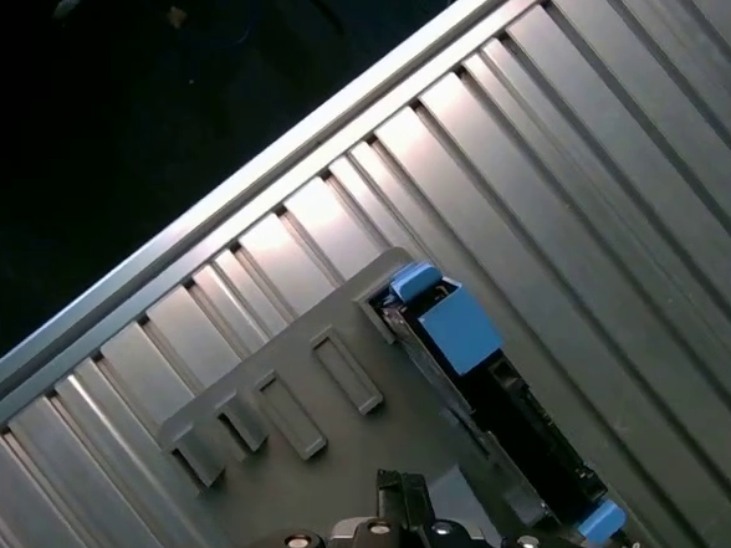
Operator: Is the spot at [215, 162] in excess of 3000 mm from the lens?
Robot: Nope
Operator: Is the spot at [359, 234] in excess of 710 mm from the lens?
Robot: Nope
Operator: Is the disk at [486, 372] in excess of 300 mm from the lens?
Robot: Nope
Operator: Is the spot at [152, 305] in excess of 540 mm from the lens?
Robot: Nope
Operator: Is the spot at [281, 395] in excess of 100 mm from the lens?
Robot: Yep
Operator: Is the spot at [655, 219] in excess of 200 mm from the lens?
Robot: Yep
